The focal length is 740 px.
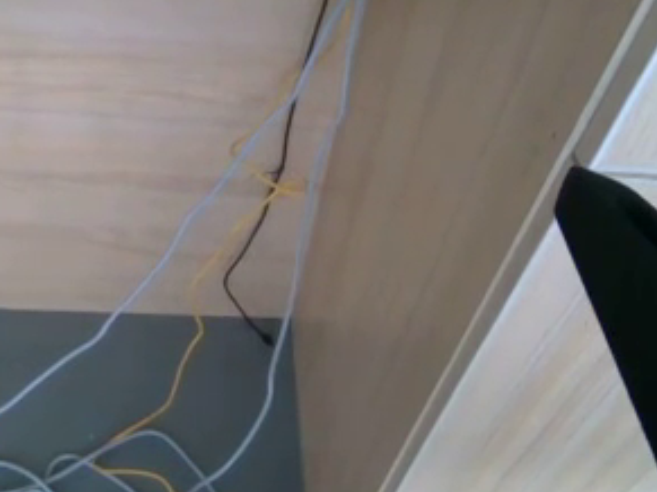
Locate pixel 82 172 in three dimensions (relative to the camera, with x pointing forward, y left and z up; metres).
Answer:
(1.000, 0.336, 0.099)

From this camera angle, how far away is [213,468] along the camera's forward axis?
1.091 metres

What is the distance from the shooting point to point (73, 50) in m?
0.859

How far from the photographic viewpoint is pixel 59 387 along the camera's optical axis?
1122 millimetres

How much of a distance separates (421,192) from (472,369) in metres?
0.168

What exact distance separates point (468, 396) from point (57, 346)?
0.795m

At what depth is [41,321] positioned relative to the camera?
118.3cm

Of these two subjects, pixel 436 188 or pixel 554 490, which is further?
pixel 554 490

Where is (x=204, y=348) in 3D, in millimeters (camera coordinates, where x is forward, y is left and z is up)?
(1197, 198, -165)

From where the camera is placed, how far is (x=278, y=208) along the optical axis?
1065mm

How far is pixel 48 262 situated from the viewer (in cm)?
112.5

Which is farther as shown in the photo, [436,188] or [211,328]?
[211,328]

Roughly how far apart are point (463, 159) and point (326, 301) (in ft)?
1.519

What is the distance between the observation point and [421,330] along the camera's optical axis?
632mm

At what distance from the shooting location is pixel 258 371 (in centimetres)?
119.0

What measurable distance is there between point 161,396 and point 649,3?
94.4cm

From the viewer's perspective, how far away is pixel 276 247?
112.8cm

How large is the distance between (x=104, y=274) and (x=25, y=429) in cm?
25.9

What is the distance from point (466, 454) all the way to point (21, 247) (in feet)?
2.470

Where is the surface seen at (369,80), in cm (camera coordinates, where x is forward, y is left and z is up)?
(81.0, -4.2, 17.5)

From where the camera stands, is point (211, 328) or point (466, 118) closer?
point (466, 118)

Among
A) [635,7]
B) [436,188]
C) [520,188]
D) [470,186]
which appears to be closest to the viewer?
[635,7]

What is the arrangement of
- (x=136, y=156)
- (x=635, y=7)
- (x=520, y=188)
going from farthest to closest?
(x=136, y=156)
(x=520, y=188)
(x=635, y=7)
